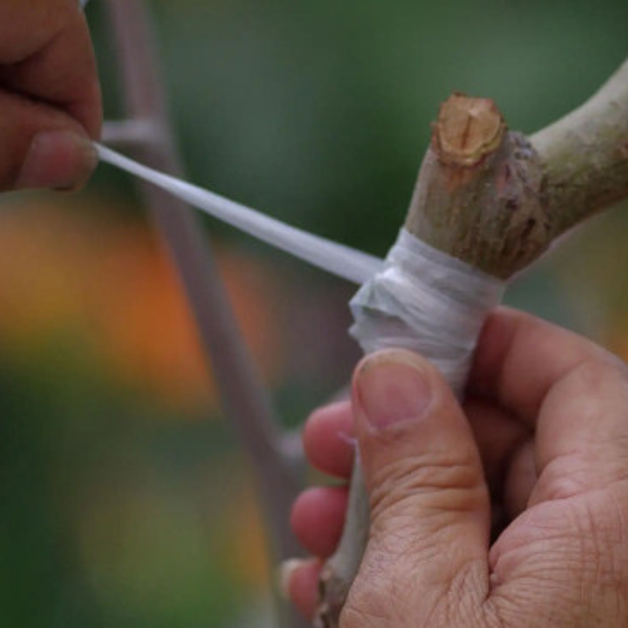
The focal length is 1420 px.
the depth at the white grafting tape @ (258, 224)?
26.7 centimeters
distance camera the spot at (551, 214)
25.8 centimeters
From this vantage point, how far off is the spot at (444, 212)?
25.3 centimeters
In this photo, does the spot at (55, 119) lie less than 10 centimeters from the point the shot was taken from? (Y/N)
N
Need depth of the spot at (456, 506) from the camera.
24.9 centimeters
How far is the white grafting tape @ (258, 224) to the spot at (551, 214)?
5.5 centimeters
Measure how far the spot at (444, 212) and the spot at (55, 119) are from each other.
7.9 centimeters
